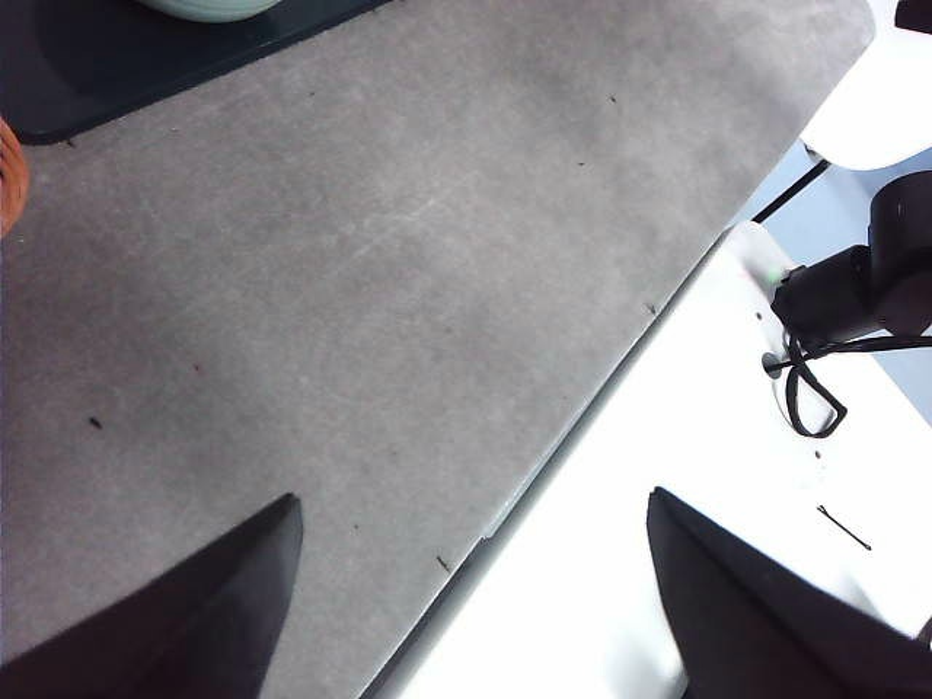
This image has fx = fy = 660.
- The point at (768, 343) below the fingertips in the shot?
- No.
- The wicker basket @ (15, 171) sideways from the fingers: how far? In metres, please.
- Roughly 0.148 metres left for the wicker basket @ (15, 171).
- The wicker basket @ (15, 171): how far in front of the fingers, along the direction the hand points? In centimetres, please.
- About 11.3 centimetres.
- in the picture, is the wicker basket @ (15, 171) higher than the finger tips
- Yes.
